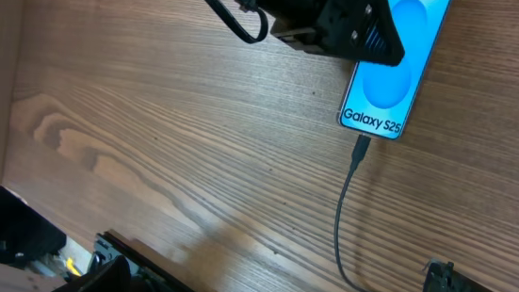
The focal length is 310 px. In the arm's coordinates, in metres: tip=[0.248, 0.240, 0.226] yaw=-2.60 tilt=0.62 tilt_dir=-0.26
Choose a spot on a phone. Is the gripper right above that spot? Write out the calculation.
Phone: pixel (384, 85)
Where the gripper would land: (383, 199)
Offset right in the image ≈ 0.003 m
Offset up in the image ≈ 0.111 m
Image right, in the arm's axes = (cos(yaw), sin(yaw)) = (cos(-2.60), sin(-2.60)) = (-0.857, -0.516)
Image up, in the arm's axes = (-sin(yaw), cos(yaw)) = (0.516, -0.857)
Move = offset right × image right + offset up × image up = 0.003 × (-0.857, -0.516) + 0.111 × (0.516, -0.857) = (0.055, -0.097) m
New position = tip + move = (0.248, 0.240) + (0.055, -0.097) = (0.303, 0.143) m
Distance to move = √(0.055² + (-0.097)²) = 0.112 m
Lined up (within 0.02 m)? 0.112 ≥ 0.02, so no
